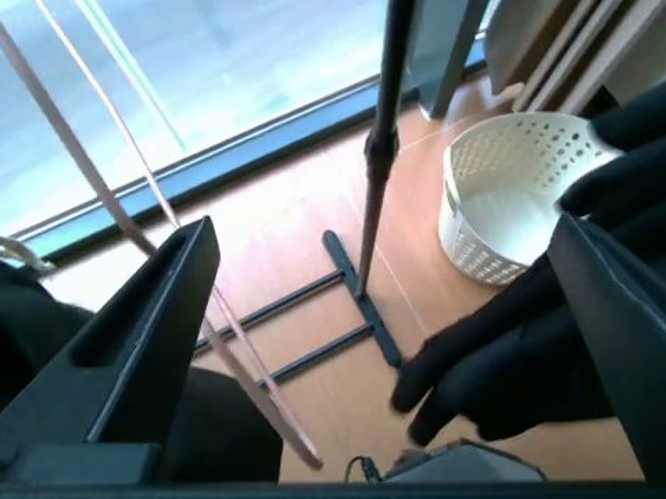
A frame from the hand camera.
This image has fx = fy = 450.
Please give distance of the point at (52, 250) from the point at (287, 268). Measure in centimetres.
Just about 60.4 cm.
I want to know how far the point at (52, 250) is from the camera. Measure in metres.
About 1.183 m.
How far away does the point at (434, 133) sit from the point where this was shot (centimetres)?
Roughly 132.2 cm from the viewpoint.
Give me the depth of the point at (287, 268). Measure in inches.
That's 46.4 in.
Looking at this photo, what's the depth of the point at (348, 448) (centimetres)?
Its depth is about 104.1 cm.
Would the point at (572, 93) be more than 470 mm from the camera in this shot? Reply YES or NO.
YES
